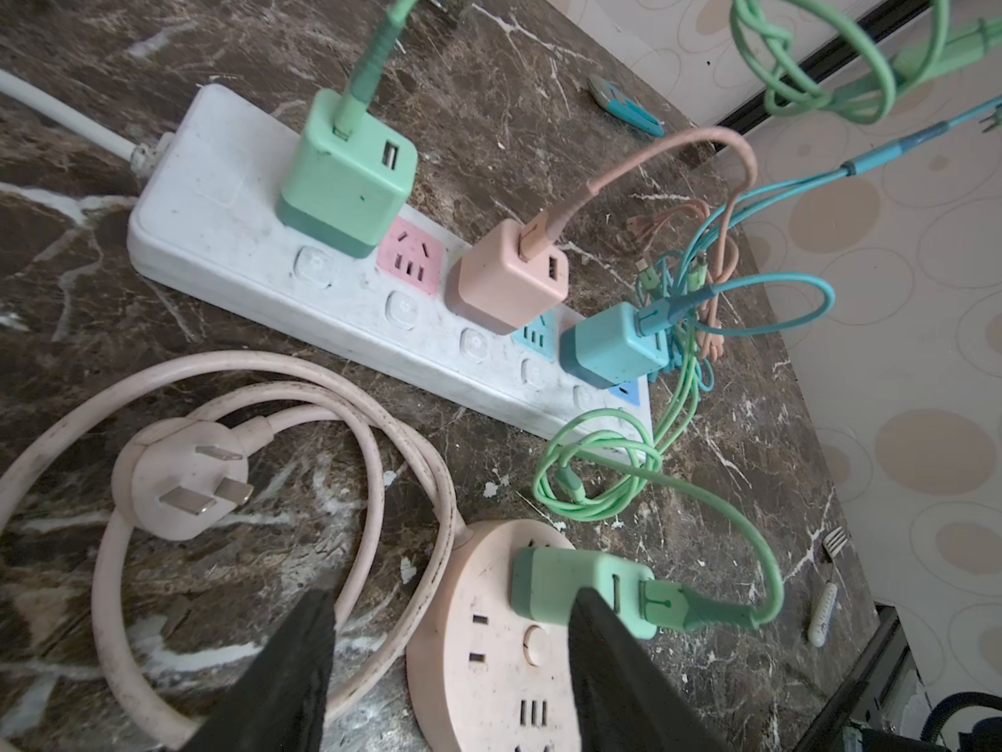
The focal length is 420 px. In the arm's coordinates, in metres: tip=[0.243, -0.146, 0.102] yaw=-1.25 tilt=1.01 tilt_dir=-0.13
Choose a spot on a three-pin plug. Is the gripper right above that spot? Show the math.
Three-pin plug: pixel (178, 475)
Going straight down, the gripper lands at: (306, 597)
Gap right in the picture: about -0.053 m
Gap up in the picture: about 0.035 m
Picture right, in the arm's axes = (cos(yaw), sin(yaw)) = (cos(-1.25), sin(-1.25)) = (0.315, -0.949)
Picture up, in the arm's axes = (-sin(yaw), cos(yaw)) = (0.949, 0.315)
Move = gap right * picture right + gap up * picture up = -0.053 * (0.315, -0.949) + 0.035 * (0.949, 0.315) = (0.017, 0.061) m
New position = tip + move = (0.243, -0.146) + (0.017, 0.061) = (0.260, -0.085) m
Length of the move = sqrt(0.017^2 + 0.061^2) = 0.063 m
Lined up (within 0.02 m)? 0.063 >= 0.02, so no
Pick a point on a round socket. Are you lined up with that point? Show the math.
Round socket: pixel (478, 656)
Going straight down, the gripper lands at: (306, 597)
Gap right in the picture: about 0.062 m
Gap up in the picture: about -0.022 m
Picture right, in the arm's axes = (cos(yaw), sin(yaw)) = (cos(-1.25), sin(-1.25)) = (0.315, -0.949)
Picture up, in the arm's axes = (-sin(yaw), cos(yaw)) = (0.949, 0.315)
Move = gap right * picture right + gap up * picture up = 0.062 * (0.315, -0.949) + (-0.022) * (0.949, 0.315) = (-0.001, -0.066) m
New position = tip + move = (0.243, -0.146) + (-0.001, -0.066) = (0.242, -0.212) m
Length of the move = sqrt((-0.001)^2 + (-0.066)^2) = 0.066 m
Lined up (within 0.02 m)? 0.066 >= 0.02, so no
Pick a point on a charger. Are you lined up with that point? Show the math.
Charger: pixel (562, 584)
Going straight down, the gripper lands at: (306, 597)
Gap right in the picture: about 0.081 m
Gap up in the picture: about 0.003 m
Picture right, in the arm's axes = (cos(yaw), sin(yaw)) = (cos(-1.25), sin(-1.25)) = (0.315, -0.949)
Picture up, in the arm's axes = (-sin(yaw), cos(yaw)) = (0.949, 0.315)
Move = gap right * picture right + gap up * picture up = 0.081 * (0.315, -0.949) + 0.003 * (0.949, 0.315) = (0.028, -0.076) m
New position = tip + move = (0.243, -0.146) + (0.028, -0.076) = (0.271, -0.222) m
Length of the move = sqrt(0.028^2 + (-0.076)^2) = 0.081 m
Lined up (within 0.02 m)? 0.081 >= 0.02, so no
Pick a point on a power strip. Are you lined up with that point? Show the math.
Power strip: pixel (215, 212)
Going straight down, the gripper lands at: (306, 597)
Gap right in the picture: about -0.059 m
Gap up in the picture: about 0.123 m
Picture right, in the arm's axes = (cos(yaw), sin(yaw)) = (cos(-1.25), sin(-1.25)) = (0.315, -0.949)
Picture up, in the arm's axes = (-sin(yaw), cos(yaw)) = (0.949, 0.315)
Move = gap right * picture right + gap up * picture up = -0.059 * (0.315, -0.949) + 0.123 * (0.949, 0.315) = (0.098, 0.095) m
New position = tip + move = (0.243, -0.146) + (0.098, 0.095) = (0.341, -0.051) m
Length of the move = sqrt(0.098^2 + 0.095^2) = 0.136 m
Lined up (within 0.02 m)? 0.136 >= 0.02, so no
